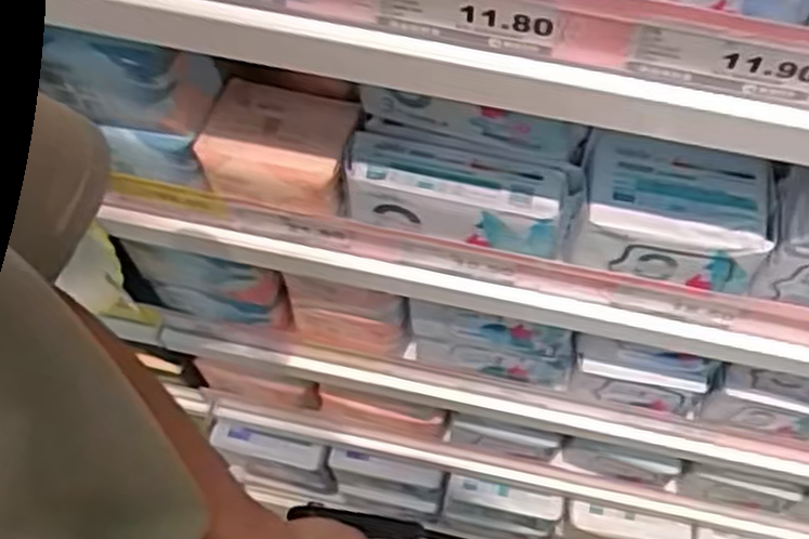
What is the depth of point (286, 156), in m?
0.581
